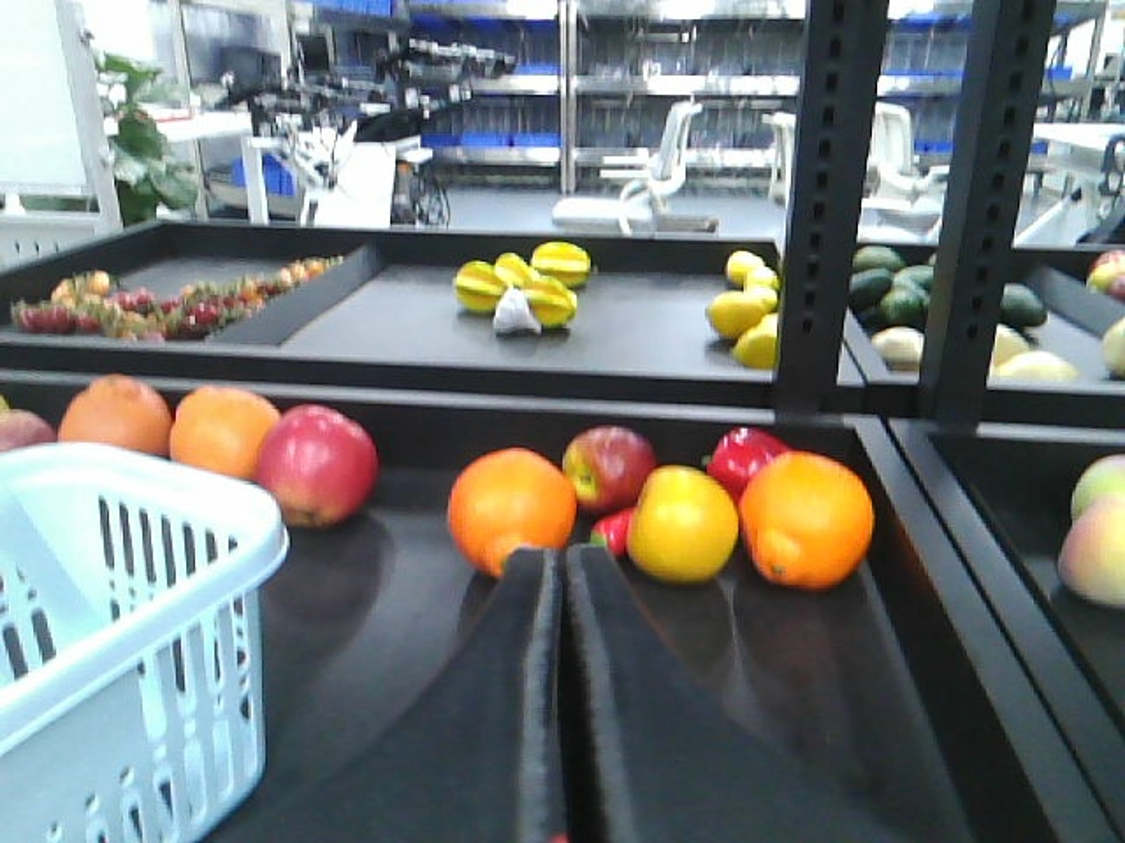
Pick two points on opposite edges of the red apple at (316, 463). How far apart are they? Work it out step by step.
Real span ≈ 9.6 cm
Edges: (282, 415), (351, 513)
Span in pixels = sqrt((351 - 282)^2 + (513 - 415)^2) = 120 px
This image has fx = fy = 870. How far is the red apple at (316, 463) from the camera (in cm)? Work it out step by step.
Distance from the camera = focal length * real span / span in pixels = 870 * 9.6 / 120 = 69.6 cm
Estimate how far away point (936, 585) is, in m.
0.519
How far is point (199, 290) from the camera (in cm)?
136.0
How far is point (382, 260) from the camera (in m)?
1.577
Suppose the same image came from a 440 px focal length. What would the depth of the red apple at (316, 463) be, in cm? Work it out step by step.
Distance from the camera = focal length * real span / span in pixels = 440 * 9.6 / 120 = 35.2 cm
